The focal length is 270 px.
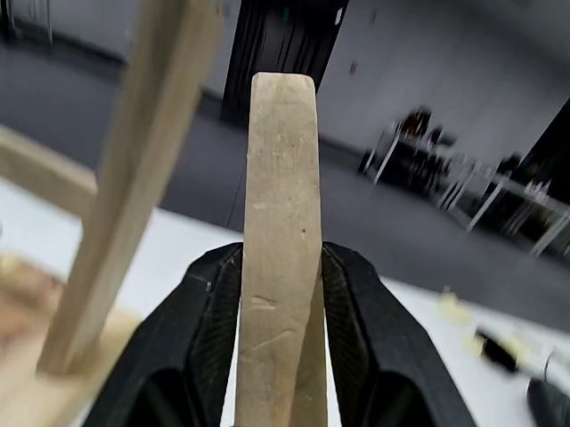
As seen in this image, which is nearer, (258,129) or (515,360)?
(258,129)

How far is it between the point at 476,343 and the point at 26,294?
0.56 metres

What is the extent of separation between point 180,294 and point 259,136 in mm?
71

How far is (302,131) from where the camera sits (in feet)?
0.37

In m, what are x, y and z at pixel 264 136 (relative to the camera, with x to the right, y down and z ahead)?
(-0.008, -0.038, 0.111)

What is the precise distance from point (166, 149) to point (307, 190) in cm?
9.5

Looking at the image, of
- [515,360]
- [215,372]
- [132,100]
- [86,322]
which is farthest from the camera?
[515,360]

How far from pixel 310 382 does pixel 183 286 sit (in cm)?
5.0

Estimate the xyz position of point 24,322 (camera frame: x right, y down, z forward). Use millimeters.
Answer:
(-192, 68, 197)

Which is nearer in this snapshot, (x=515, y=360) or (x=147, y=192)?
(x=147, y=192)

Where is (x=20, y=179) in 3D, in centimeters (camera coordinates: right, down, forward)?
(-17.1, -3.3, 17.4)

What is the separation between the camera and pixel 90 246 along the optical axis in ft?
0.51

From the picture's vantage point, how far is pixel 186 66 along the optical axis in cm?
12.8

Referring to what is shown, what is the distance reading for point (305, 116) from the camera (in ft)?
0.38

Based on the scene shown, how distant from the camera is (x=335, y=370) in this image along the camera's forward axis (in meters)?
0.08

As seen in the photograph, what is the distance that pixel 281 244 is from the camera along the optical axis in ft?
0.32

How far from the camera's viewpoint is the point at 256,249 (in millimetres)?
96

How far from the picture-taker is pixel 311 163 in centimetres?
10.8

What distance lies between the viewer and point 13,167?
6.79 inches

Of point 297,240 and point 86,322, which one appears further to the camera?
point 86,322

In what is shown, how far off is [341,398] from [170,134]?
0.14 metres

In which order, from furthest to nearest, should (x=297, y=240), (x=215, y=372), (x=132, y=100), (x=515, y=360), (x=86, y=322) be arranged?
(x=515, y=360) → (x=86, y=322) → (x=132, y=100) → (x=297, y=240) → (x=215, y=372)

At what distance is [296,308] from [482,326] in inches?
20.45
